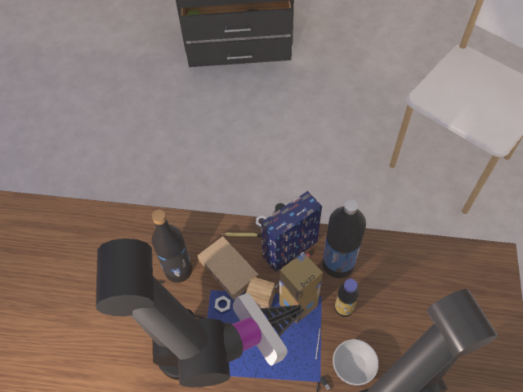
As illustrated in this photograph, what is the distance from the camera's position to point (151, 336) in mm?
1151

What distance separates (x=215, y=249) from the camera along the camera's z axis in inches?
59.26

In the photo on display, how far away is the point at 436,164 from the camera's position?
258.5 cm

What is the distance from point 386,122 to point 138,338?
1752mm

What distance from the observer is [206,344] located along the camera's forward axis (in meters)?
1.040

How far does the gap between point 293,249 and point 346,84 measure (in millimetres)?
1599

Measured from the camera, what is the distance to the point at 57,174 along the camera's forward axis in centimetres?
260.8

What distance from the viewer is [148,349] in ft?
4.608

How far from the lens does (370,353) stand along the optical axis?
1362 millimetres

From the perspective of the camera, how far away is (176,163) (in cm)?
262.3

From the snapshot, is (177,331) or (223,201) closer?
(177,331)

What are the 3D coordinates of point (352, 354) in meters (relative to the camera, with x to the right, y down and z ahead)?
(0.226, 0.392, 1.381)

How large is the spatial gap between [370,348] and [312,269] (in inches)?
10.51

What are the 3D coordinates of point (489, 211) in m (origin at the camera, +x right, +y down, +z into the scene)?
(1.001, 0.066, 2.449)

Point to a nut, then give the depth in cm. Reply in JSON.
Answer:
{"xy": [221, 300], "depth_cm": 145.4}

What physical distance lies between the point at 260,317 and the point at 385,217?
4.637 feet

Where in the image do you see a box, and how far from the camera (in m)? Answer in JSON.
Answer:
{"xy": [227, 267], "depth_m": 1.477}

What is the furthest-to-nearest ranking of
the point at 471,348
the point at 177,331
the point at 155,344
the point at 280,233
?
1. the point at 280,233
2. the point at 155,344
3. the point at 177,331
4. the point at 471,348

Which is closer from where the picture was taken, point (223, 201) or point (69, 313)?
point (69, 313)
